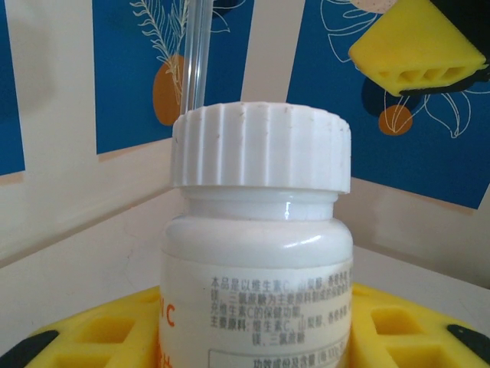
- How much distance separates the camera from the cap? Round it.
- 2 inches
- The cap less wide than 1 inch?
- yes
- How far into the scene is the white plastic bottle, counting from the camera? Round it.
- 2 inches
